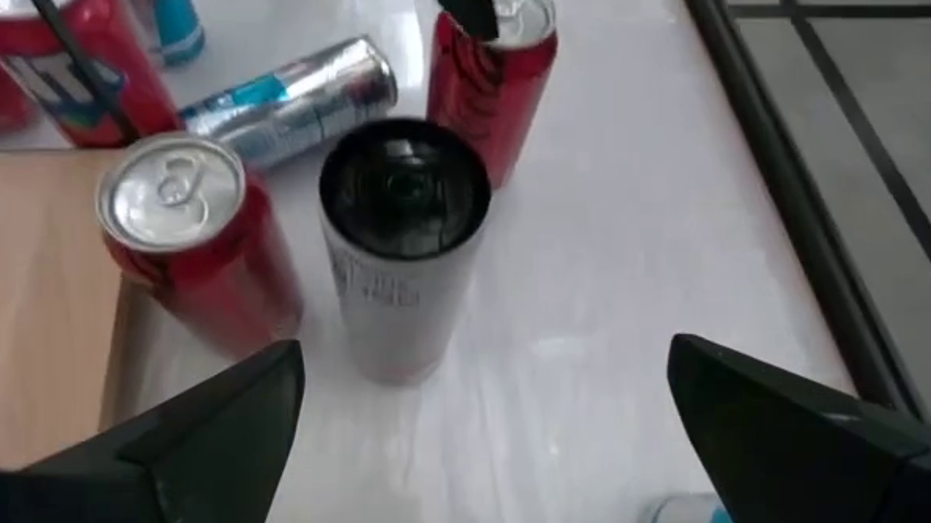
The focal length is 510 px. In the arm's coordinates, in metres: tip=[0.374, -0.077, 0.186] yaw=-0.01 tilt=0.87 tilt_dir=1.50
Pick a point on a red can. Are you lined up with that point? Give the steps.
Red can: pixel (489, 73)
Where the gripper would land if it went straight down: (430, 485)
Error right in the image ≈ 0.019 m
Error up in the image ≈ 0.173 m
Image right, in the arm's axes = (cos(yaw), sin(yaw)) = (cos(-0.01), sin(-0.01)) = (1.000, -0.010)
Image up, in the arm's axes = (-sin(yaw), cos(yaw)) = (0.010, 1.000)
Move = error right × image right + error up × image up = 0.019 × (1.000, -0.010) + 0.173 × (0.010, 1.000) = (0.021, 0.173) m
Goal = tip + move = (0.374, -0.077) + (0.021, 0.173) = (0.395, 0.096) m
Length of the move = √(0.021² + 0.173²) = 0.174 m
Lined up (within 0.02 m)? 0.174 ≥ 0.02, so no
